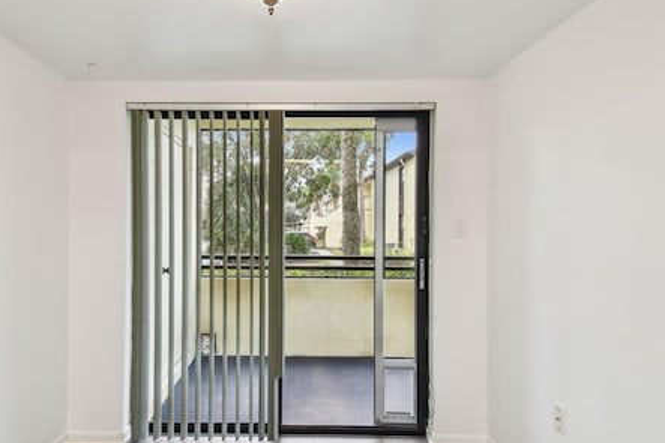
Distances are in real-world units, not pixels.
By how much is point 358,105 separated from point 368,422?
7.07ft

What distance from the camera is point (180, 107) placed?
277 centimetres

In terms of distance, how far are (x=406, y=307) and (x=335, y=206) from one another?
58.5 inches

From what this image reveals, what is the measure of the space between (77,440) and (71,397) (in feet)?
0.88

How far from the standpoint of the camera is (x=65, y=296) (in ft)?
8.78

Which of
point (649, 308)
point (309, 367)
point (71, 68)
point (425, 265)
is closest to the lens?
point (649, 308)

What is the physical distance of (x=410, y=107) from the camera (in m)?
2.93

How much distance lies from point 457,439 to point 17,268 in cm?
275

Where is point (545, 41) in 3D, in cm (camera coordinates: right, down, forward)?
(102, -88, 232)

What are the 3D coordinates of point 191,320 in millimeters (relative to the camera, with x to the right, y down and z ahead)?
(-975, 680, 3025)

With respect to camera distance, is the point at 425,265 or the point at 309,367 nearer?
the point at 425,265

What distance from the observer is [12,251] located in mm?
2119

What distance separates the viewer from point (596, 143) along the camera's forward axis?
1985 mm

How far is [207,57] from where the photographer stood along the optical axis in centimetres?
241

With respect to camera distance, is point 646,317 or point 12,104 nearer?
point 646,317

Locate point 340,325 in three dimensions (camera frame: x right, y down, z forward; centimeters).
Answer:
(6, 105, 465)

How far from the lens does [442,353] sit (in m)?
2.97

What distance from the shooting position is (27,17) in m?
1.84

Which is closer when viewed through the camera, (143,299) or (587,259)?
(587,259)

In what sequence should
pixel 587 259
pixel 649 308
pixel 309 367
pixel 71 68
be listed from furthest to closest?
pixel 309 367, pixel 71 68, pixel 587 259, pixel 649 308

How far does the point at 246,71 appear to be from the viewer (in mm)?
2667

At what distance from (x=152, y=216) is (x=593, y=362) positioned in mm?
2482

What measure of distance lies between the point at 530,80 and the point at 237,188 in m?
1.74
